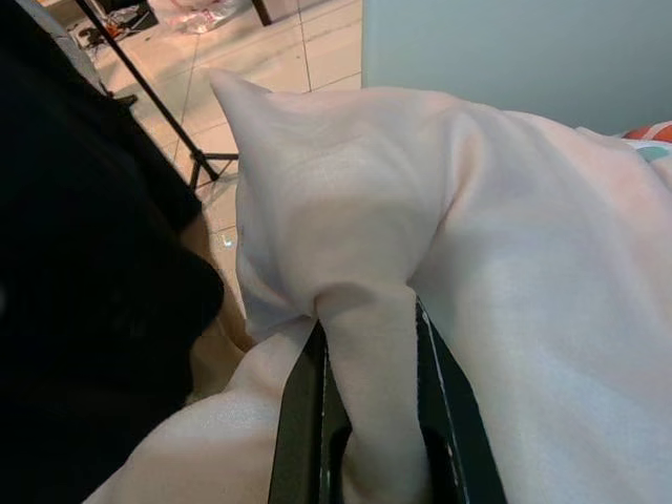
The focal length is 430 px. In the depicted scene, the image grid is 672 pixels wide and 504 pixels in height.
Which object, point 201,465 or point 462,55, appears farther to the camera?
point 462,55

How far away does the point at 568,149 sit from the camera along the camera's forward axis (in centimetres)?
15.9

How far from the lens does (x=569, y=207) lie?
0.433ft

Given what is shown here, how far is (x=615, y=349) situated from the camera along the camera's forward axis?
10.1cm

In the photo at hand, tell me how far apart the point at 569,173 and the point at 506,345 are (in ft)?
0.275

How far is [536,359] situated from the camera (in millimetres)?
92

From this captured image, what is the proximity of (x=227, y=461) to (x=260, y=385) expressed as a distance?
1.8 centimetres

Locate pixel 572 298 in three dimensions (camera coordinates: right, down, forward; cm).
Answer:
(5.8, 1.2, 10.6)

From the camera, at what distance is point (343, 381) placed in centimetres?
7.0

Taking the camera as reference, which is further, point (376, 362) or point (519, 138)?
point (519, 138)

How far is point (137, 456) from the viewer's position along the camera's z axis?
0.343ft

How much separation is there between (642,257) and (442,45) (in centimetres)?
25.2

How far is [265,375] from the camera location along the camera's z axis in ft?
0.348

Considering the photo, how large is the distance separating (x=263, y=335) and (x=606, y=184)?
0.126 metres

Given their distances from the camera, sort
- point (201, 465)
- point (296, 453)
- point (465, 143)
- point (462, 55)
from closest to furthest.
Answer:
1. point (296, 453)
2. point (201, 465)
3. point (465, 143)
4. point (462, 55)

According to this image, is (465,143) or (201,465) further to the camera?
(465,143)

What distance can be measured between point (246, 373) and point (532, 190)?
3.90 inches

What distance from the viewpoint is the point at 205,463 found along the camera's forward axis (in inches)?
3.71

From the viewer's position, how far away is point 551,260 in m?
0.112

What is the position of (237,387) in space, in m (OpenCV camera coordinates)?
(-0.026, 0.036, 0.111)

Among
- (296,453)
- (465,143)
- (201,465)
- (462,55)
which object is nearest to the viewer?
(296,453)

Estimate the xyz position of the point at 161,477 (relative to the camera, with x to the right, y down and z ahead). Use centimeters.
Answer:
(-4.0, 5.1, 9.6)
